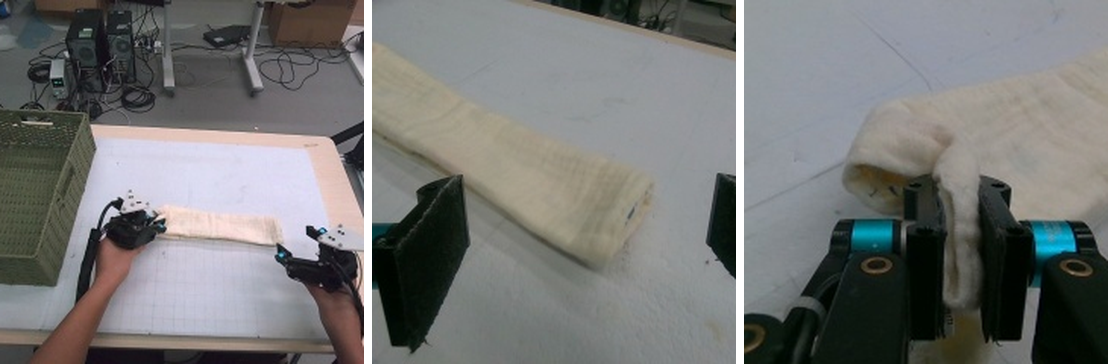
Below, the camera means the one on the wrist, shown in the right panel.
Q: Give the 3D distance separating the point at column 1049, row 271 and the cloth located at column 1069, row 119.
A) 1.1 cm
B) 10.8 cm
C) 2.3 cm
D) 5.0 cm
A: B)
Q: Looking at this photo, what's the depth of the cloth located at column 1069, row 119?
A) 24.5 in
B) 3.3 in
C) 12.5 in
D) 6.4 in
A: D)
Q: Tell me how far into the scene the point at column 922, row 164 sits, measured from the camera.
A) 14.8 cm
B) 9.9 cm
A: B)
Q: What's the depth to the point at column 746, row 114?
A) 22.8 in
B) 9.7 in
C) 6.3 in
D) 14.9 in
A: C)
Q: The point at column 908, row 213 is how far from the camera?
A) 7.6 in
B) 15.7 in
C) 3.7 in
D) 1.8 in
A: C)
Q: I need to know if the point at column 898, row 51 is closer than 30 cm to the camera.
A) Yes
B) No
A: A)
